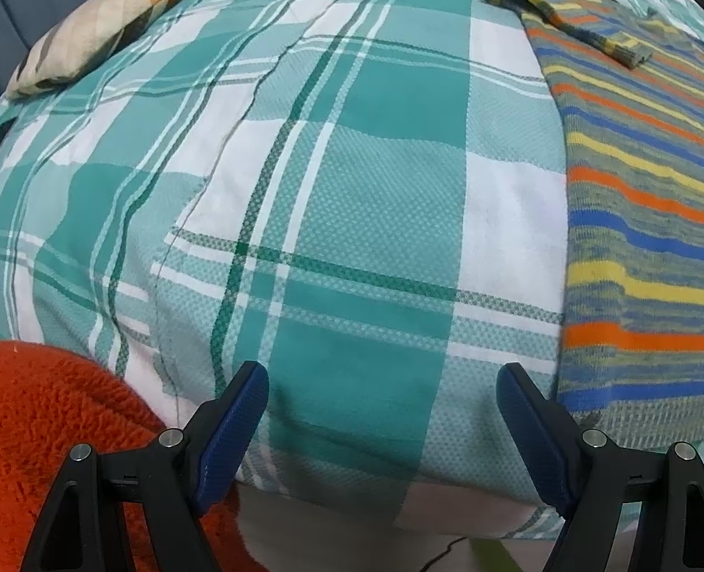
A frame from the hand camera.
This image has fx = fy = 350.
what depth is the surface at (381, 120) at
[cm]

17.7 centimeters

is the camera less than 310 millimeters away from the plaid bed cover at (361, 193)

yes

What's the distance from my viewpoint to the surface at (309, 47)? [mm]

216 millimeters

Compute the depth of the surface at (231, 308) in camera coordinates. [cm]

15.0 centimeters

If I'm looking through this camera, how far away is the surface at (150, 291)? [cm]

15.6 centimeters

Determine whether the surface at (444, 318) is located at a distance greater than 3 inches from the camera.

yes

